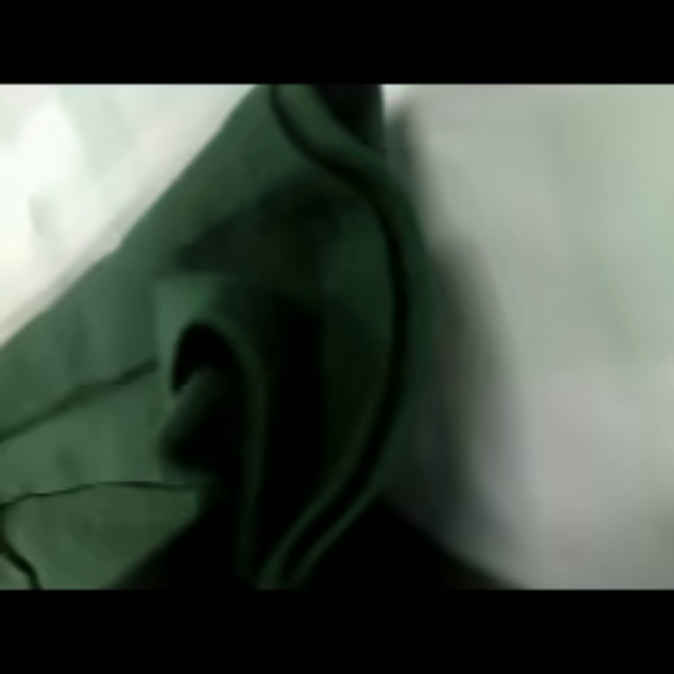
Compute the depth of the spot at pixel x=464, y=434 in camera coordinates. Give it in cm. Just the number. 13.4
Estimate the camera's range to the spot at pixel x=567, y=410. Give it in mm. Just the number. 121
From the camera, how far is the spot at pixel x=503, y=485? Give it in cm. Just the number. 13.5
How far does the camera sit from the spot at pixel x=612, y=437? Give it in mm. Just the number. 117
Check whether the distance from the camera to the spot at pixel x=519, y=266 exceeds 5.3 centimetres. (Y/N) Y
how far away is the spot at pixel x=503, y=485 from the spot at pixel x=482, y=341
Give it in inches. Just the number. 1.2
